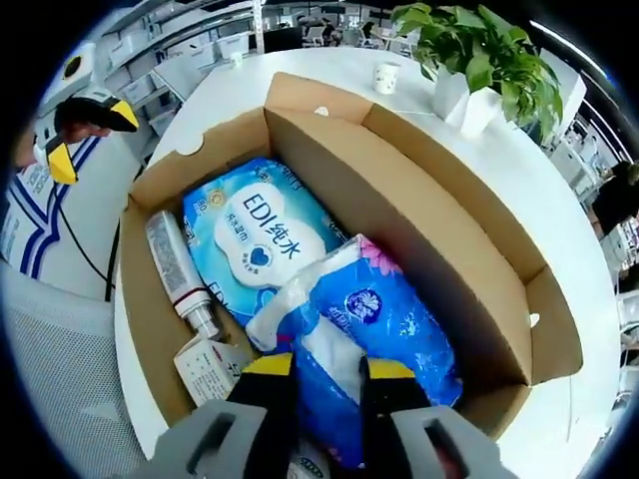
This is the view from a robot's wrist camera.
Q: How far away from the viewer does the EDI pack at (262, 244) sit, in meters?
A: 0.159
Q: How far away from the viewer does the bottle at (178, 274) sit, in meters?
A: 0.130
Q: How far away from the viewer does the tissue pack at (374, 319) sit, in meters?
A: 0.100
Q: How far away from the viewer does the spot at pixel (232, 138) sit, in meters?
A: 0.159
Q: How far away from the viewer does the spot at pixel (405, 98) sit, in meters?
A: 0.373
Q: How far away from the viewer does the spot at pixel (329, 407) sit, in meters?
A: 0.080
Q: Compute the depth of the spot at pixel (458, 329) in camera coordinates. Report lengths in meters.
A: 0.096
